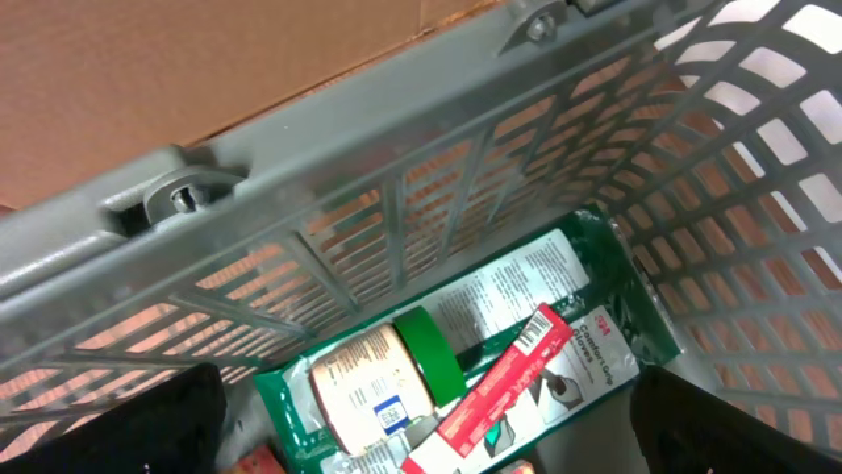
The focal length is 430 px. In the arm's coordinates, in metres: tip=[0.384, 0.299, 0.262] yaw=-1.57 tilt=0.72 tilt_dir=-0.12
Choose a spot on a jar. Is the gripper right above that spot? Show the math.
Jar: pixel (390, 375)
Spot straight below the gripper: (392, 363)
Gap right in the picture: about -0.001 m
Gap up in the picture: about -0.007 m
Picture right, in the arm's axes = (cos(yaw), sin(yaw)) = (cos(-1.57), sin(-1.57)) = (0.001, -1.000)
Picture up, in the arm's axes = (-sin(yaw), cos(yaw)) = (1.000, 0.001)
Move = gap right * picture right + gap up * picture up = -0.001 * (0.001, -1.000) + (-0.007) * (1.000, 0.001) = (-0.007, 0.001) m
Goal = tip + move = (0.384, 0.299) + (-0.007, 0.001) = (0.377, 0.300) m
Distance to move = sqrt((-0.007)^2 + 0.001^2) = 0.007 m
Lined up (within 0.02 m)? 0.007 < 0.02, so yes
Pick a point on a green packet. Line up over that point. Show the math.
Green packet: pixel (566, 267)
Spot straight below the gripper: (392, 363)
Gap right in the picture: about 0.139 m
Gap up in the picture: about 0.073 m
Picture right, in the arm's axes = (cos(yaw), sin(yaw)) = (cos(-1.57), sin(-1.57)) = (0.001, -1.000)
Picture up, in the arm's axes = (-sin(yaw), cos(yaw)) = (1.000, 0.001)
Move = gap right * picture right + gap up * picture up = 0.139 * (0.001, -1.000) + 0.073 * (1.000, 0.001) = (0.073, -0.139) m
Goal = tip + move = (0.384, 0.299) + (0.073, -0.139) = (0.457, 0.160) m
Distance to move = sqrt(0.073^2 + (-0.139)^2) = 0.157 m
Lined up before the move (within 0.02 m)? 0.157 >= 0.02, so no
